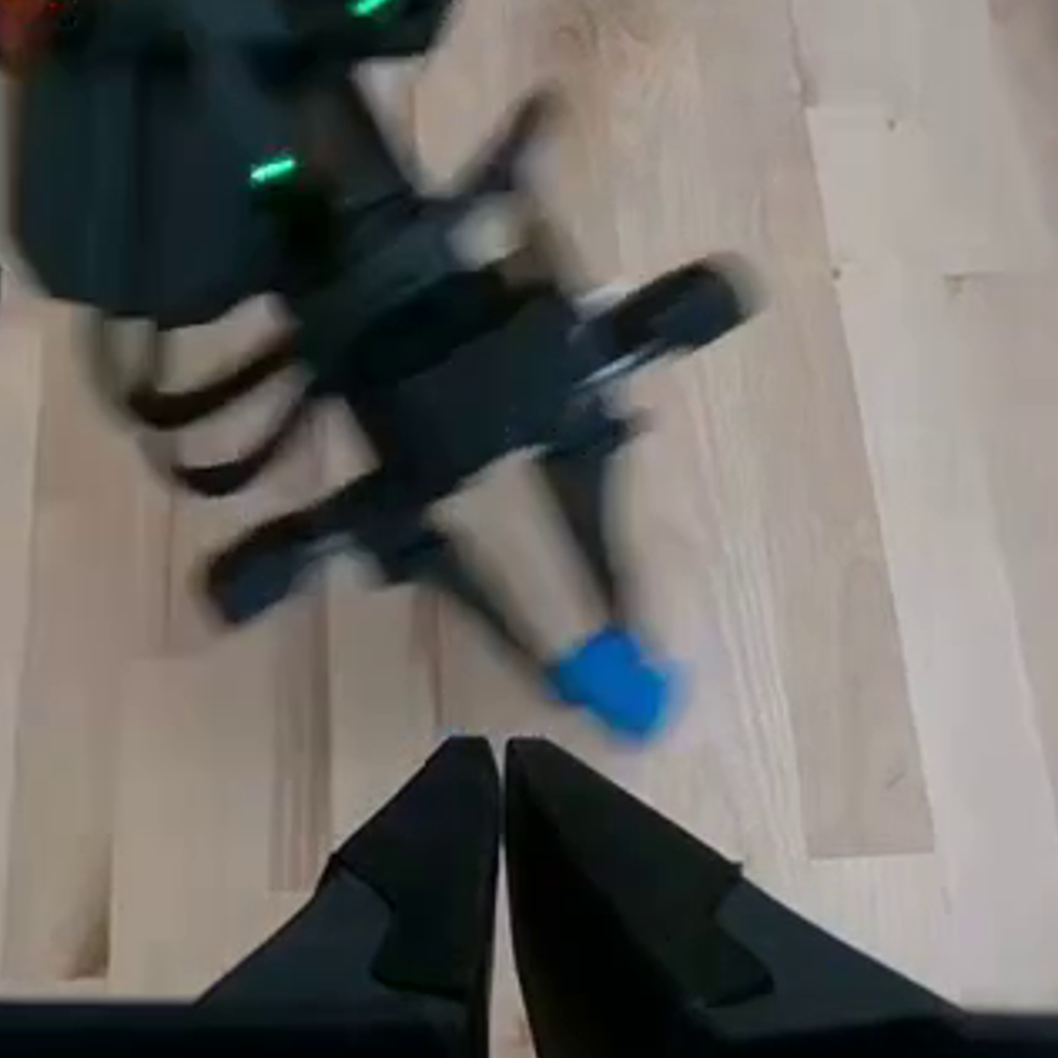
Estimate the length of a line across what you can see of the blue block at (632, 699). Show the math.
Actual size ≈ 3.7 cm
Edges: (580, 647), (661, 728)
Size in pixels = √((661 − 580)² + (728 − 647)²) = 115 px
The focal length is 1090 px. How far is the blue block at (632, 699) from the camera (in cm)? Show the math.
Depth = focal length × actual size ÷ size in pixels = 1090 × 3.7 ÷ 115 = 35.1 cm
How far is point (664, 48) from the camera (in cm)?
54.0
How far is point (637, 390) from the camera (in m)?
0.487
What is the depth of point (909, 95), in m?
0.514
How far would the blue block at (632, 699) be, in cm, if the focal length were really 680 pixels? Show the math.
Depth = focal length × actual size ÷ size in pixels = 680 × 3.7 ÷ 115 = 21.9 cm
